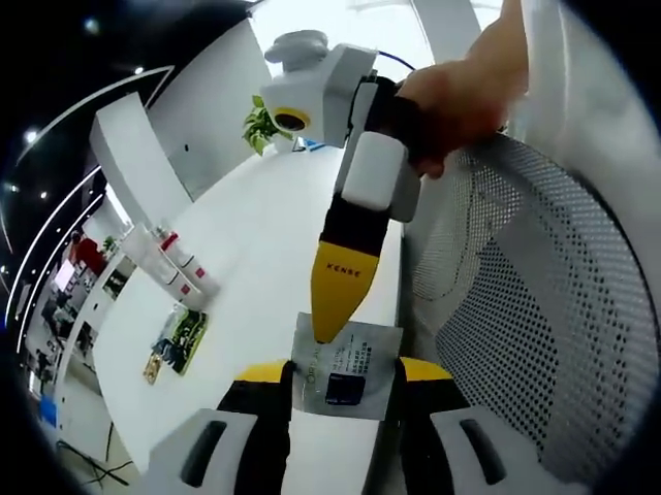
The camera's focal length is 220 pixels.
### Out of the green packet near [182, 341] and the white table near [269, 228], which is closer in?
green packet

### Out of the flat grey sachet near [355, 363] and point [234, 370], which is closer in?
flat grey sachet near [355, 363]

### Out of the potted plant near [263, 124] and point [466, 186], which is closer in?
point [466, 186]

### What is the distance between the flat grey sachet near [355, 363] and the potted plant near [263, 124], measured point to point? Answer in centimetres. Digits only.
113.2

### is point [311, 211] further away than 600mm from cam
no

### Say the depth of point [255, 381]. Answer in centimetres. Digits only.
8.3

